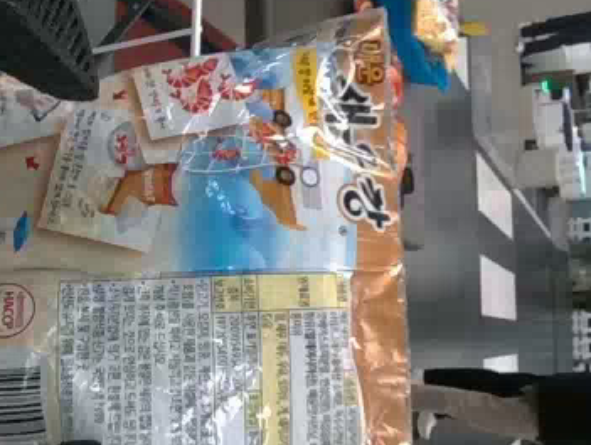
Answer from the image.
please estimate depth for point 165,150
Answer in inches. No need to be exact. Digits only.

8

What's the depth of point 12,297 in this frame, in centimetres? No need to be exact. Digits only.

19

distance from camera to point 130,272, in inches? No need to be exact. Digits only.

8

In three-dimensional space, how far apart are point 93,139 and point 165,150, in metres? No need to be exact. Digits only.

0.02

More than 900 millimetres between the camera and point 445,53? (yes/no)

Yes

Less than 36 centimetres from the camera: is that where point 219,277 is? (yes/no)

Yes

